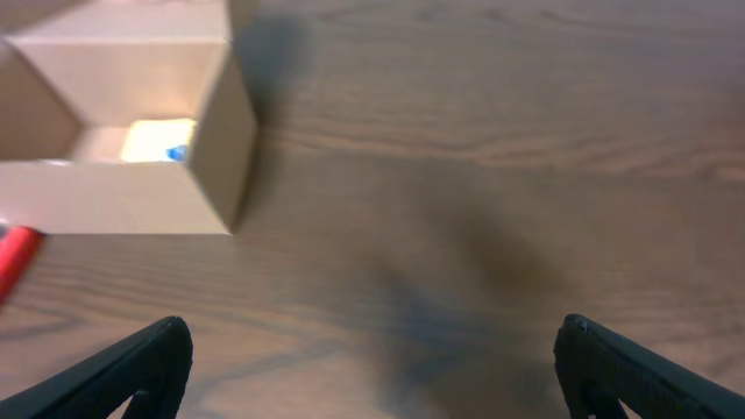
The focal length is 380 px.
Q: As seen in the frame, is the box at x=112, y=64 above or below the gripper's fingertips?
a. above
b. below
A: a
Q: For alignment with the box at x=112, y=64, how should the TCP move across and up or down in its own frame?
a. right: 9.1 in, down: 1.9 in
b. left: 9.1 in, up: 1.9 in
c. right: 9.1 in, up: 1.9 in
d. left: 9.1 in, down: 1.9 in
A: b
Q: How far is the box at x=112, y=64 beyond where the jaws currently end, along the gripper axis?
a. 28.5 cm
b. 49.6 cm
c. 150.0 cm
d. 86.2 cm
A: a
